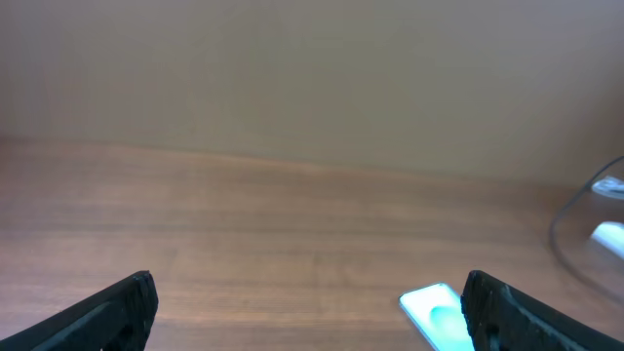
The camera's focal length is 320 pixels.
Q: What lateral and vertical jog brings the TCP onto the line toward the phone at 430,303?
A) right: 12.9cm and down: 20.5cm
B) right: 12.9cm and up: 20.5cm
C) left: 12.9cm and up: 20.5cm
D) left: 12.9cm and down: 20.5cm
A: A) right: 12.9cm and down: 20.5cm
